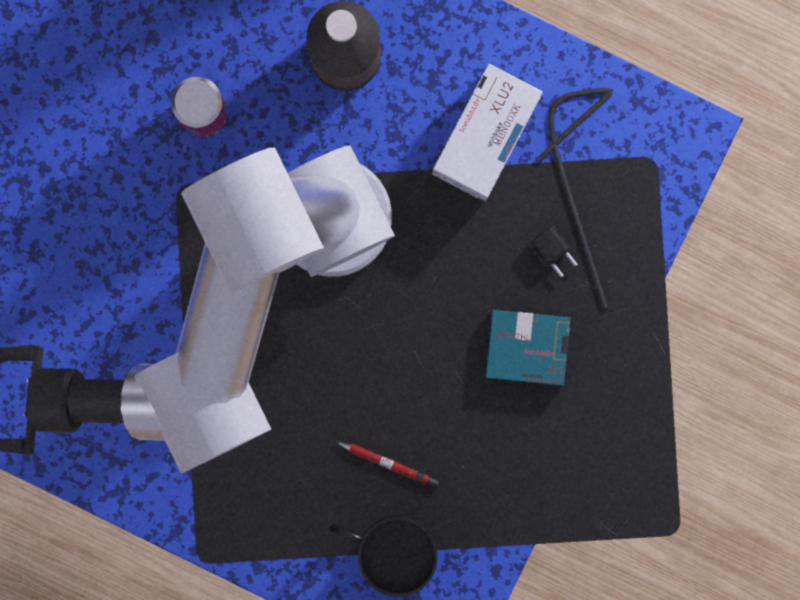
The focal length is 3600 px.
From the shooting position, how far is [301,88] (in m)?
3.892

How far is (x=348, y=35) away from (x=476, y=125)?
267 millimetres

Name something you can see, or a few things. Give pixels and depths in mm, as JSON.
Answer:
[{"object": "box", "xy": [487, 132], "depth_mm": 3809}, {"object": "bottle", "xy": [344, 45], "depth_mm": 3642}]

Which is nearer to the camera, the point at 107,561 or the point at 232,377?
the point at 232,377

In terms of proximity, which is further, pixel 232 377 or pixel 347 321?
pixel 347 321

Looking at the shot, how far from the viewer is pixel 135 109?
12.765 ft

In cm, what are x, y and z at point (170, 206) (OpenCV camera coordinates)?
(-24.8, -10.1, 388.7)

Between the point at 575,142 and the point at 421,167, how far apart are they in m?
0.169

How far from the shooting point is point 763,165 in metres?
4.686

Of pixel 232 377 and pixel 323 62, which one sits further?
pixel 323 62

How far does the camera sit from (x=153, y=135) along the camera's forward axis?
389.0cm

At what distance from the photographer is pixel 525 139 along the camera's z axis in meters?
3.890

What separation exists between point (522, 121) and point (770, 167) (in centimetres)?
94.5

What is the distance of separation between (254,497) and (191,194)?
609 millimetres

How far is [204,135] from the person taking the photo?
386.4 cm

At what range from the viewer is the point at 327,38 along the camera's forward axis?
3657 millimetres

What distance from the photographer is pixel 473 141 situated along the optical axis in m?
3.809

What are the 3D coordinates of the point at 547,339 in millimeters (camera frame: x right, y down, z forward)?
(158, 42, 3854)
